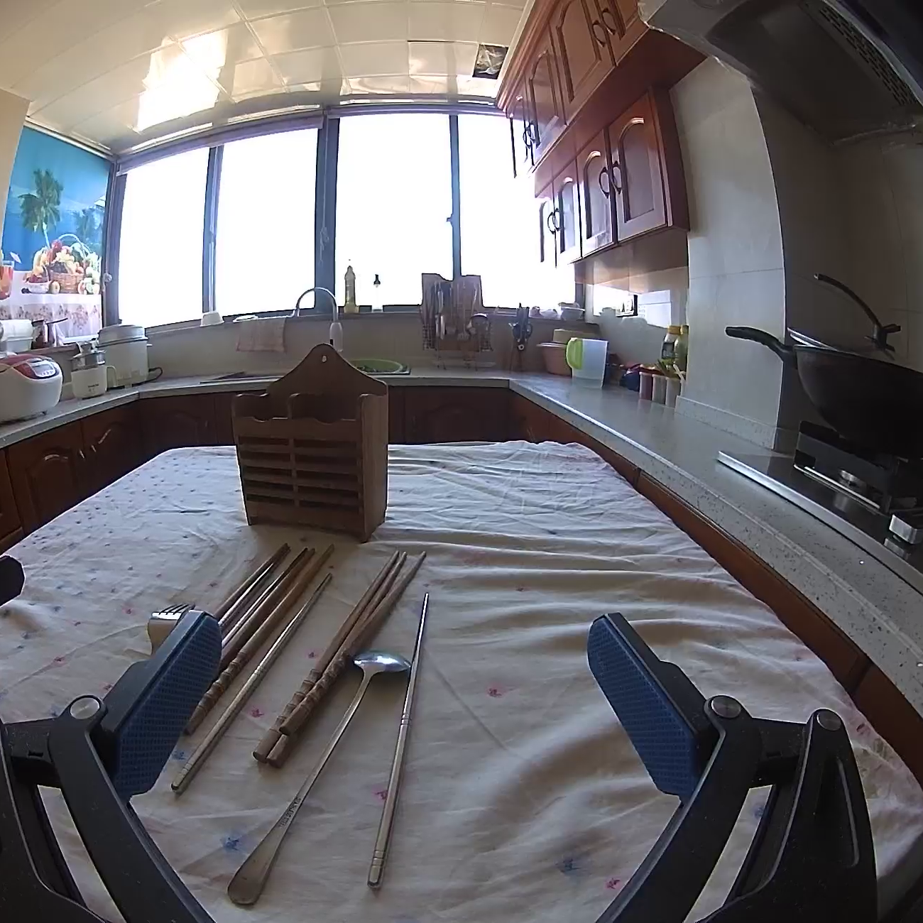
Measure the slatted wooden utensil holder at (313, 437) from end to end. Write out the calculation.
True size ≈ 18.4 cm
Endpoints: (310, 351), (310, 526)
Size in pixels = 526 - 351 = 175 px
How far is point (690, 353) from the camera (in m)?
0.829
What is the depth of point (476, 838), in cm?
13.8
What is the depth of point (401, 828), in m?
0.145
